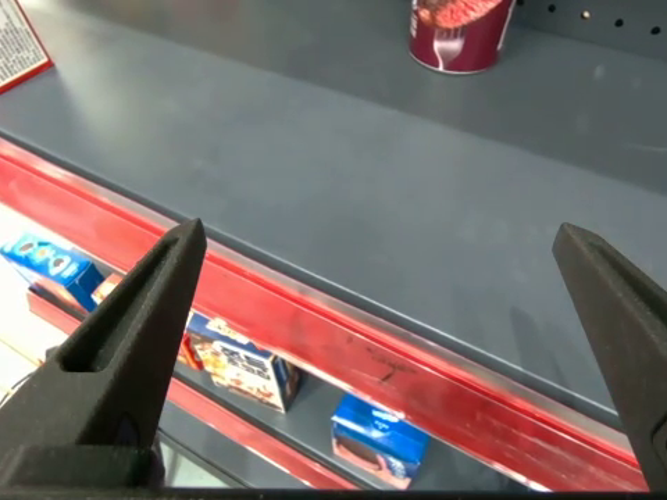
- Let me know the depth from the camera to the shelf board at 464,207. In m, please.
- It's roughly 0.261 m from the lens.
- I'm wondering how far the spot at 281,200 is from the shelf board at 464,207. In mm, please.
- 107 mm
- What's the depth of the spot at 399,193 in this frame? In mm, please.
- Roughly 267 mm.
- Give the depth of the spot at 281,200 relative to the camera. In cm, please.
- Looks like 26.5 cm.
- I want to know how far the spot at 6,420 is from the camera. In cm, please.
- That's 6.8 cm.
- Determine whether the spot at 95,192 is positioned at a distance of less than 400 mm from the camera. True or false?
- true
